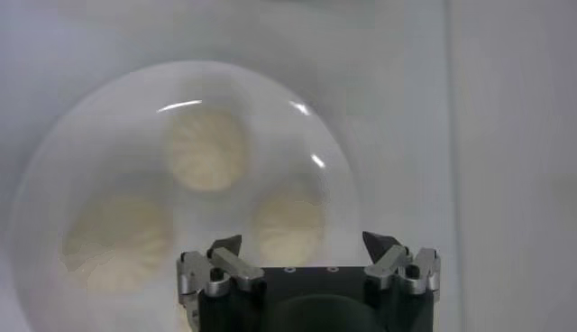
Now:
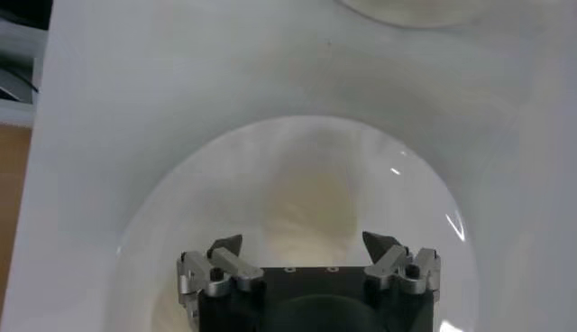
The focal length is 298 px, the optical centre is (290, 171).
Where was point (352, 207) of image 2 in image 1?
[235, 145]
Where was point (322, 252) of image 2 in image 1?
[214, 185]
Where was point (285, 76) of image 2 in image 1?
[159, 42]
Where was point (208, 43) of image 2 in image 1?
[81, 14]
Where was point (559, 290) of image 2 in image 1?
[405, 197]
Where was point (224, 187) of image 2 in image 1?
[114, 135]
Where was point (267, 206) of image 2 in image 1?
[158, 150]
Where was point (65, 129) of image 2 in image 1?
out of view
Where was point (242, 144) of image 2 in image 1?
[126, 97]
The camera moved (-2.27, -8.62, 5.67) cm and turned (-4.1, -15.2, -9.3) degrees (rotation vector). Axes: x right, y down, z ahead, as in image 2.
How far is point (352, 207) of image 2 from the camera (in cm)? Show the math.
Same point in image 1: (235, 145)
Lens distortion: small
Without the rotation = (235, 145) rotated by (4.1, 15.2, 9.3) degrees = (321, 122)
Parallax in y = 122 - 207 = -85 px
Pixels from centre = 122 - 171 = -49 px
Depth = (focal length * move down - pixels from centre * move ahead) / parallax = (298 * (-8.62) - (-49) * 5.67) / (-85) = (-2568.76 - (-277.83)) / (-85) = -2290.93 / (-85) = 27.0 cm
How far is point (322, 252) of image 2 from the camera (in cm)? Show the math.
Same point in image 1: (214, 185)
Lens distortion: small
Without the rotation = (214, 185) rotated by (4.1, 15.2, 9.3) degrees = (295, 158)
Parallax in y = 158 - 252 = -94 px
Pixels from centre = 158 - 171 = -13 px
Depth = (focal length * move down - pixels from centre * move ahead) / parallax = (298 * (-8.62) - (-13) * 5.67) / (-94) = (-2568.76 - (-73.71)) / (-94) = -2495.05 / (-94) = 26.5 cm
